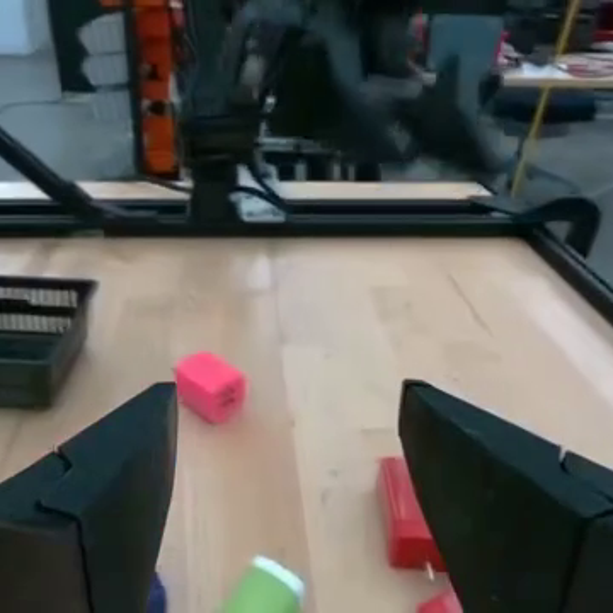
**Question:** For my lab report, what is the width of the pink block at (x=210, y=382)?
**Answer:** Around 2.1 in.

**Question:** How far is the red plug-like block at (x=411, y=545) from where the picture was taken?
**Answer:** Around 11.2 in.

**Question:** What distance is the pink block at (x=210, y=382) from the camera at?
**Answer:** Around 14.8 in.

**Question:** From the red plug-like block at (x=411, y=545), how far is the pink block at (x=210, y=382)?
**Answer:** Around 6.3 in.

